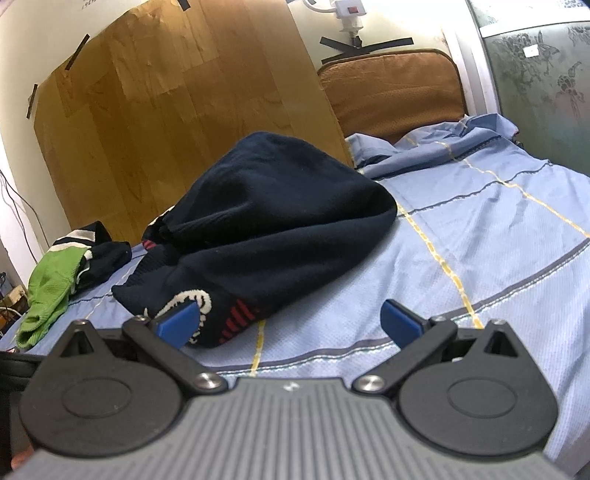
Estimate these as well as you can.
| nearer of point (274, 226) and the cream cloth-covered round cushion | Not found. |
| the brown cushion depth from viewpoint | 0.435 metres. |
